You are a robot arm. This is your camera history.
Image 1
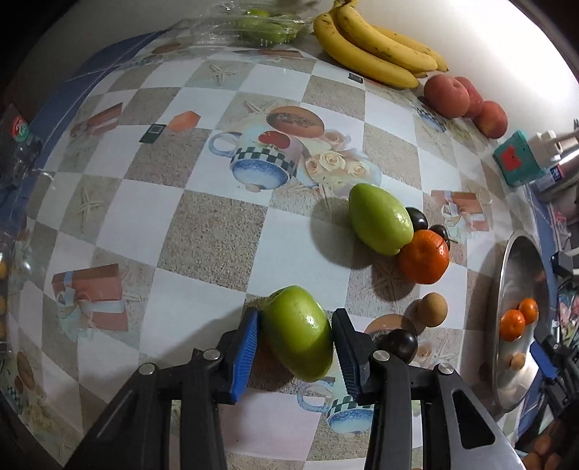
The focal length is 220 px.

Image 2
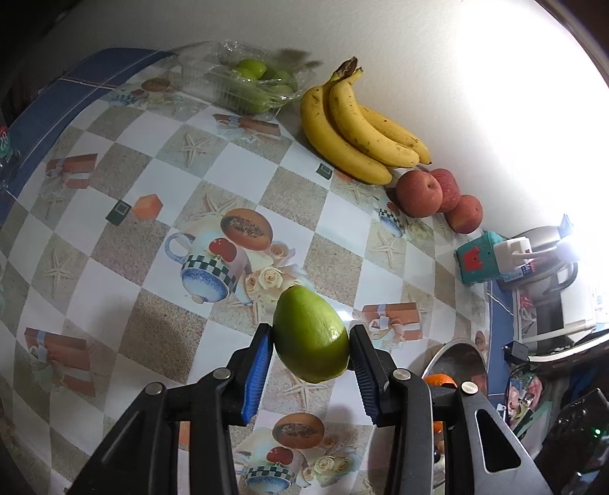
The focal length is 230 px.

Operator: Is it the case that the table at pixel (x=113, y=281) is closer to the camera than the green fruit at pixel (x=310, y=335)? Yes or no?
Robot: no
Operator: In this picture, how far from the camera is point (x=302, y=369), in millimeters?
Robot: 108
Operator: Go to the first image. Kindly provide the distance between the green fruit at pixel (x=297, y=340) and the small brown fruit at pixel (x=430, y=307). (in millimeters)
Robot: 103
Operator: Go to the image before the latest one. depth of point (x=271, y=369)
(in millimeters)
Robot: 129
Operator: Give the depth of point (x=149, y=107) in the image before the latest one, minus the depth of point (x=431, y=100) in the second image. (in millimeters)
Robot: -114
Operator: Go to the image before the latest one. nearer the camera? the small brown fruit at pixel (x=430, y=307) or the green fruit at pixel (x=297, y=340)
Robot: green fruit
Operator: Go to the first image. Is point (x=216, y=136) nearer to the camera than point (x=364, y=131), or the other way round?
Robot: point (x=216, y=136)
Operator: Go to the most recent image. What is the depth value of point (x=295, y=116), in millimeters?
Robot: 298
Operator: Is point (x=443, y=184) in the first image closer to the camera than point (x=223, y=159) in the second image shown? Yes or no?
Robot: yes
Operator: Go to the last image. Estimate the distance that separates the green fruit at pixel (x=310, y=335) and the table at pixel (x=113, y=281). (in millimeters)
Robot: 177
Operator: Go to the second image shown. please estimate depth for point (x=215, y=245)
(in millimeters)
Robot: 200
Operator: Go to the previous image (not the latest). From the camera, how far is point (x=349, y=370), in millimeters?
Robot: 76
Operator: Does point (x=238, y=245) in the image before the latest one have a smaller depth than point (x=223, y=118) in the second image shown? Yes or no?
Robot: yes
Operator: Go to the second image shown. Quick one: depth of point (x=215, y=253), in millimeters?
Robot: 198
